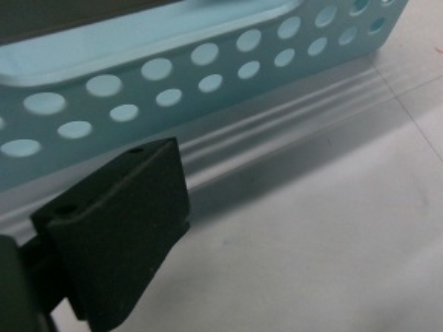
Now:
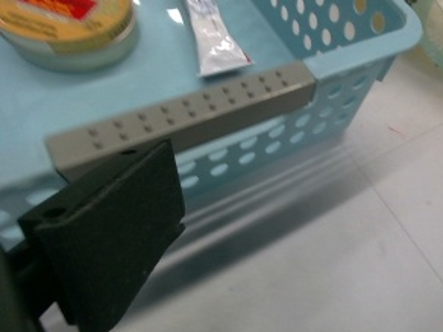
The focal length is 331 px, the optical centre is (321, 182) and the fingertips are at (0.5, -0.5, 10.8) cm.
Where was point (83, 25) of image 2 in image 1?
out of view
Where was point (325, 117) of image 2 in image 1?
[356, 18]
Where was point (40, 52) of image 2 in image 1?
out of view
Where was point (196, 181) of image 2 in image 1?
[179, 96]
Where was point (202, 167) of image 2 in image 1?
[183, 73]
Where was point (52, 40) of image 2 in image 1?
out of view
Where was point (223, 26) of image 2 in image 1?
out of view
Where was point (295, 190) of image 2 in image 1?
[313, 121]
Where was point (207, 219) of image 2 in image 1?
[198, 152]
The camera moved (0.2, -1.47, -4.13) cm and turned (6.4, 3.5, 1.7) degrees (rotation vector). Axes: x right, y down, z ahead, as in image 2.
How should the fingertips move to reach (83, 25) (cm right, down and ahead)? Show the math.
Same point in image 1: out of view, so can't triangulate
Depth by eye ≈ 17.6 cm
Right of the camera ≈ -12.9 cm
Down from the camera ≈ -8.4 cm
Offset = (right, down, depth) − fingertips = (-12.9, -8.4, 17.6) − (0.5, -0.5, 10.8) = (-13.4, -7.9, 6.8) cm
Would closing now pinch that exact spot? no
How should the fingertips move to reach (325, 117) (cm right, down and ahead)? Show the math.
Same point in image 1: (356, 18)
Lens distortion: small
Corrected for the turn = (356, 18) rotated by (-6.4, -3.5, -1.7) degrees = (330, 62)
Disparity in y = 62 − 117 = -55 px
Pixels from centre = 62 − 182 = -120 px
Depth = (focal length × move down − pixels from centre × move ahead) ÷ disparity = (331 × (-1.47) − (-120) × (-4.13)) ÷ (-55) = (-486.57 − 495.6) ÷ (-55) = -982.17 ÷ (-55) = 17.9 cm
Right of the camera = (x − centre x) × depth ÷ focal length = (325 − 321) × 17.9 ÷ 331 = 0.2 cm
Down from the camera = (y − centre y) × depth ÷ focal length = (117 − 182) × 17.9 ÷ 331 = -3.5 cm
Offset = (right, down, depth) − fingertips = (0.2, -3.5, 17.9) − (0.5, -0.5, 10.8) = (-0.3, -3.0, 7.1) cm
Would closing now pinch that exact spot? no
